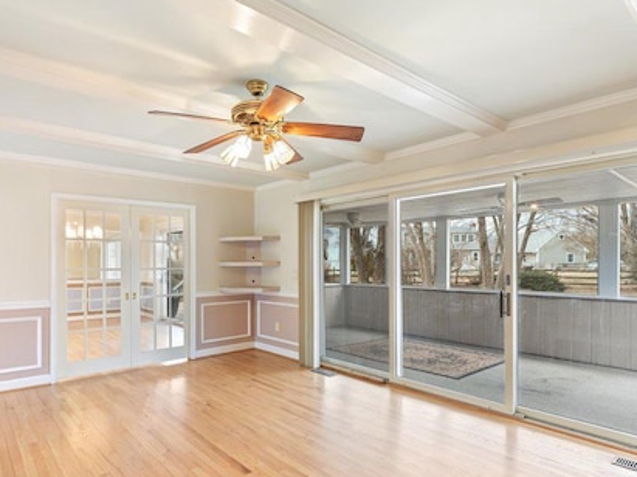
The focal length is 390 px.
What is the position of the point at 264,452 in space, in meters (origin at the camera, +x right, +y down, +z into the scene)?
(-0.39, 1.54, 2.69)

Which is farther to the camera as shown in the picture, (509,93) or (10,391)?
(10,391)

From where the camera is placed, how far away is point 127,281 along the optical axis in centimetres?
482

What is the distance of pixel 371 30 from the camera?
2087 millimetres

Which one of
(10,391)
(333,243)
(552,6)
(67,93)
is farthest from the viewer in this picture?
(333,243)

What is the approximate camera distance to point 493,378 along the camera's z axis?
432 centimetres

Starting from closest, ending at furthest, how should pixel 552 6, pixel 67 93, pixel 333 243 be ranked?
1. pixel 552 6
2. pixel 67 93
3. pixel 333 243

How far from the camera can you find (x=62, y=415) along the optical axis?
3231 millimetres

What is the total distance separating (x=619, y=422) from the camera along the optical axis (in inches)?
130

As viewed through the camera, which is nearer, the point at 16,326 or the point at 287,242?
the point at 16,326

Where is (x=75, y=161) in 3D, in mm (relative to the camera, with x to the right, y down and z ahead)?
(-2787, -867, 4349)

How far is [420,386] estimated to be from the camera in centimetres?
411

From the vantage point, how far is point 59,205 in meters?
4.34

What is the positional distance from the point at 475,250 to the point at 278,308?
278cm

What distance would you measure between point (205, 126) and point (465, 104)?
2055 millimetres

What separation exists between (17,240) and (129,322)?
1.55 metres

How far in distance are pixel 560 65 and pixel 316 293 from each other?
337 cm

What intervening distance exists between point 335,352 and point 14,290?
3.91 meters

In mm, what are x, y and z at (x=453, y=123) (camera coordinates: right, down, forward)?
(1049, -902, 3291)

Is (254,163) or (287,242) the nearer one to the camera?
(254,163)

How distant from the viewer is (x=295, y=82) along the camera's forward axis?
8.65 ft

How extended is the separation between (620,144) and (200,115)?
113 inches

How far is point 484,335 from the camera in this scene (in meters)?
4.74
